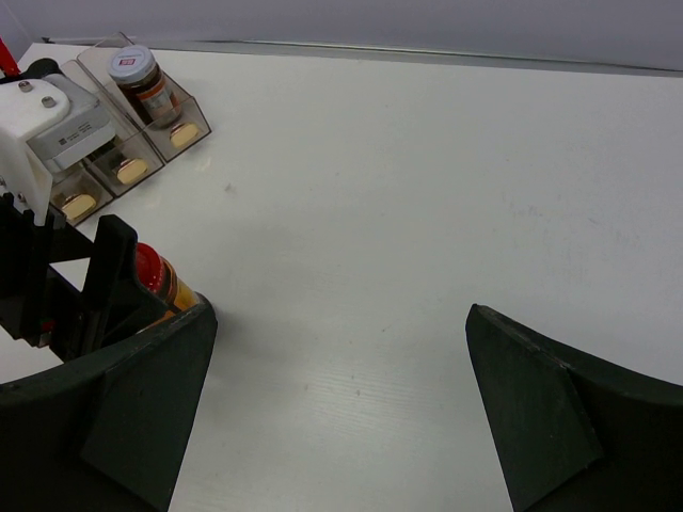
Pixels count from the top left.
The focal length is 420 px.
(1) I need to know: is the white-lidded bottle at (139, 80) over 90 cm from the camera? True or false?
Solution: False.
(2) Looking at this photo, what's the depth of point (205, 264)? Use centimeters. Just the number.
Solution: 50
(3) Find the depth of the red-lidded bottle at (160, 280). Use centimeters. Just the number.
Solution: 35
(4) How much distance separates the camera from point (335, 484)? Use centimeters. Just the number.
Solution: 38
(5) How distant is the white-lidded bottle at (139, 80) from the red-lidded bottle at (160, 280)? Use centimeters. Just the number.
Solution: 33
